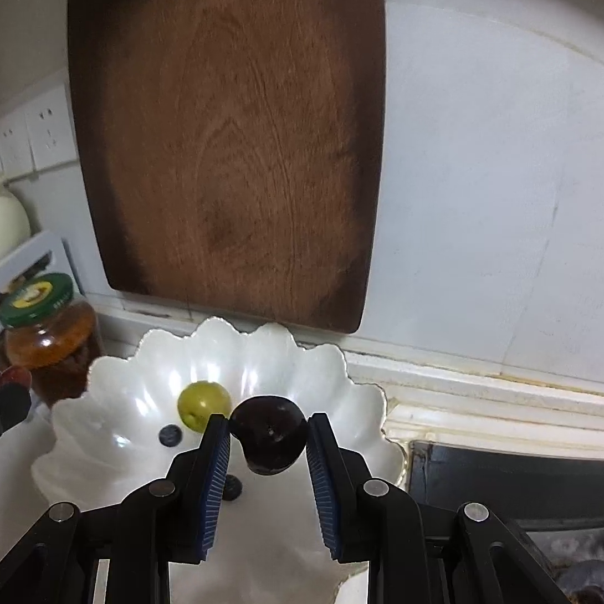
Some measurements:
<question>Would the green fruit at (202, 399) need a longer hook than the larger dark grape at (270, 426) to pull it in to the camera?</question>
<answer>yes</answer>
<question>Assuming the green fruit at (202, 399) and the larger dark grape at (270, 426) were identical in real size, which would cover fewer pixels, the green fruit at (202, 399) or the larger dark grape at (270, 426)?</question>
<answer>the green fruit</answer>
